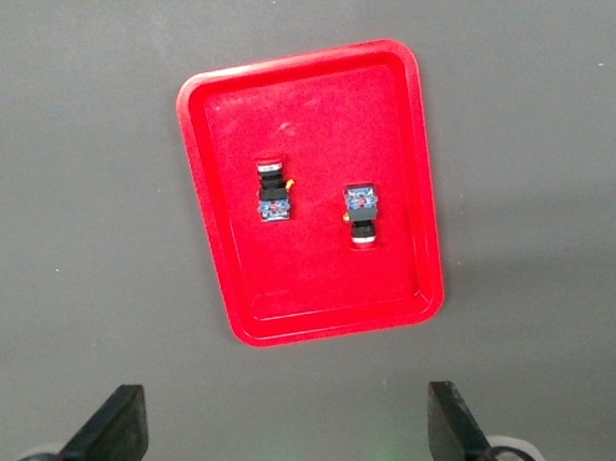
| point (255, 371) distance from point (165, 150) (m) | 0.308 |
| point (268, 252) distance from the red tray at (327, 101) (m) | 0.193 |
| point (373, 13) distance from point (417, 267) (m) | 0.298 |
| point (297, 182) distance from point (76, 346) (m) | 0.366 |
